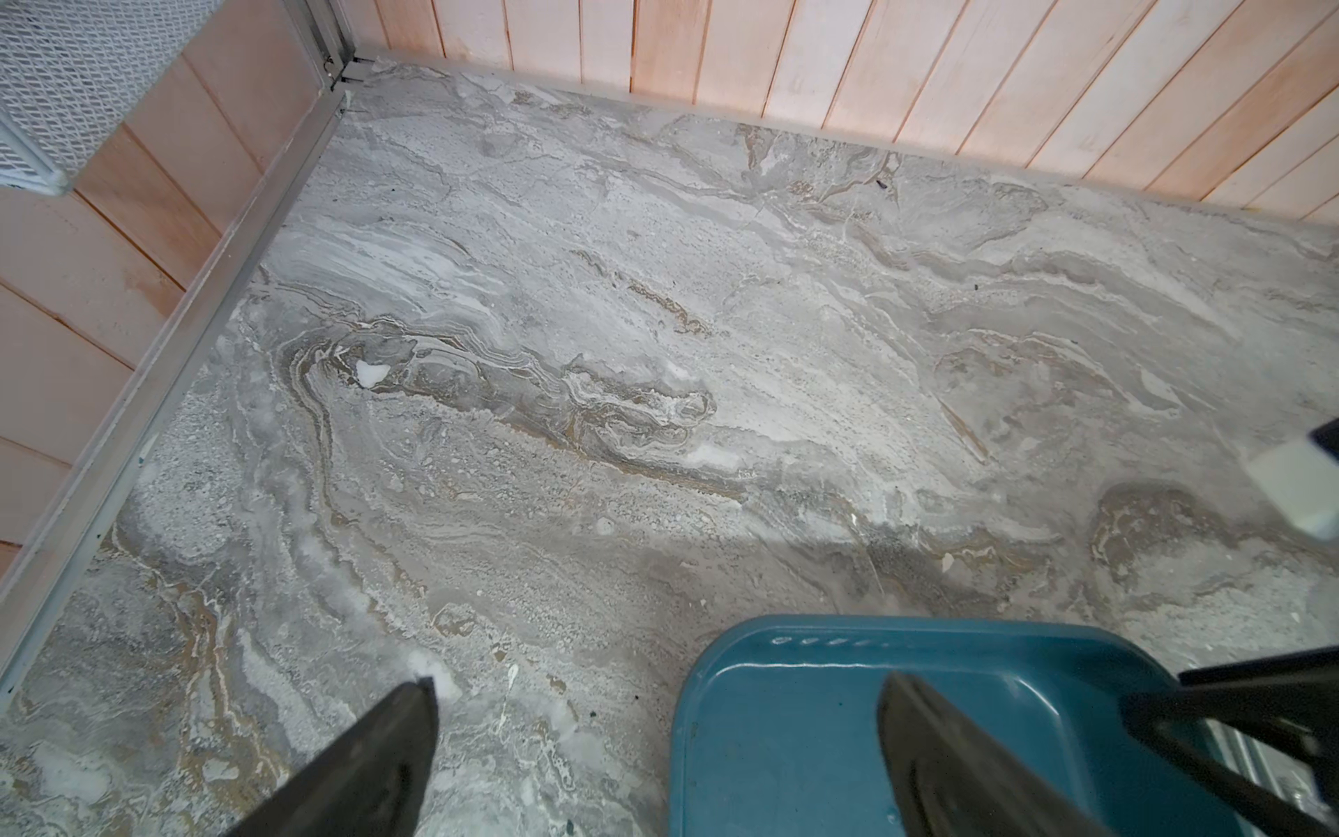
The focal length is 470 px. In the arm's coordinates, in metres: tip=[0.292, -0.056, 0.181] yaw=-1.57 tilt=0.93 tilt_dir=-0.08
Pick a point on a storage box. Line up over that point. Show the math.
Storage box: pixel (784, 732)
Where the gripper would land: (624, 679)
Offset right in the image ~ 0.081 m
Offset up in the image ~ -0.023 m
Image right, in the arm's axes = (cos(yaw), sin(yaw)) = (cos(-1.57), sin(-1.57)) = (0.001, -1.000)
Image up, in the arm's axes = (-sin(yaw), cos(yaw)) = (1.000, 0.001)
Move = offset right * image right + offset up * image up = 0.081 * (0.001, -1.000) + (-0.023) * (1.000, 0.001) = (-0.023, -0.081) m
Target = tip + move = (0.292, -0.056) + (-0.023, -0.081) = (0.269, -0.137) m
Length of the move = sqrt((-0.023)**2 + (-0.081)**2) = 0.084 m
Lined up before the move (within 0.02 m)? 0.084 >= 0.02, so no
